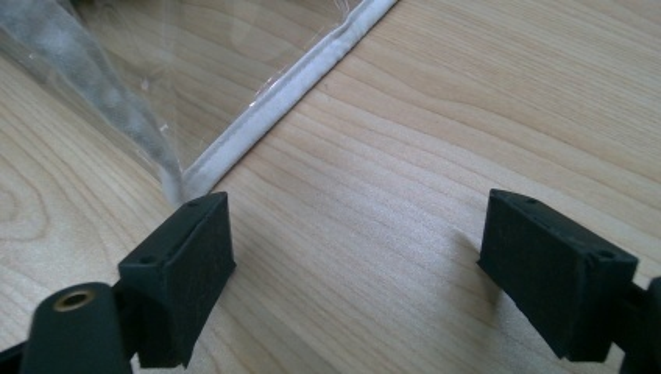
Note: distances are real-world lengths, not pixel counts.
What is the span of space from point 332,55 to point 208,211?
0.097 m

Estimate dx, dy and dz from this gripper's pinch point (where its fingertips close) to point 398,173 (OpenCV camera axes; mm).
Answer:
(15, -11, 7)

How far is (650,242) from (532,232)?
0.070 metres

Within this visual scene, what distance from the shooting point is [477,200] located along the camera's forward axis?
115 millimetres

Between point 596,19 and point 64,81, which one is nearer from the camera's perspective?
point 64,81

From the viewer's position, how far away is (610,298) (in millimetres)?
60

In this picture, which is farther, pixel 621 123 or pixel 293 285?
pixel 621 123

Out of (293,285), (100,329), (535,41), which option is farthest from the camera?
(535,41)

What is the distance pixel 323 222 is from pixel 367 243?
0.052 feet

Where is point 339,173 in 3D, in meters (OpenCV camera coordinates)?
(0.003, -0.005, 0.120)

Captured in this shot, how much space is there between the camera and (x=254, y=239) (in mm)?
108

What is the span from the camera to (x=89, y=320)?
5.0cm

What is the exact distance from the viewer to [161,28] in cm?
15.7

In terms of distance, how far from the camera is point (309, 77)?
0.140 metres

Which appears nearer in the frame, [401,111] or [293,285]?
[293,285]

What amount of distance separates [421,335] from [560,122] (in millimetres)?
100

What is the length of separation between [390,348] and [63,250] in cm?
10.4

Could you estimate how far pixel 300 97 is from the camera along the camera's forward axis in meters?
0.136

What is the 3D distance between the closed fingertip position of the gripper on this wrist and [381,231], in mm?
11

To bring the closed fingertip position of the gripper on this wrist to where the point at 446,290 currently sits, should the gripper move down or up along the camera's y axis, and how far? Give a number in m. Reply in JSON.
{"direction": "down", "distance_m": 0.024}

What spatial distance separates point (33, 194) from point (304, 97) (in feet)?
0.334

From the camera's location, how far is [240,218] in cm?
11.1

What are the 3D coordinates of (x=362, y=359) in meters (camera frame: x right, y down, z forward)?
(0.009, 0.047, 0.091)

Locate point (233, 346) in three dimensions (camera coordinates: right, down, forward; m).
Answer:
(-0.026, 0.044, 0.092)

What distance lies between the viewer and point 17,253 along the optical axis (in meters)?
0.105

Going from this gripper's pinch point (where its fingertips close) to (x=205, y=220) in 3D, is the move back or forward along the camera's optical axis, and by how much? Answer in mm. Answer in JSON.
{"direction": "back", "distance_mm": 39}

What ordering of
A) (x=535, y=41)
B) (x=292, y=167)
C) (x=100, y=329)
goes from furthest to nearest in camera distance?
(x=535, y=41), (x=292, y=167), (x=100, y=329)
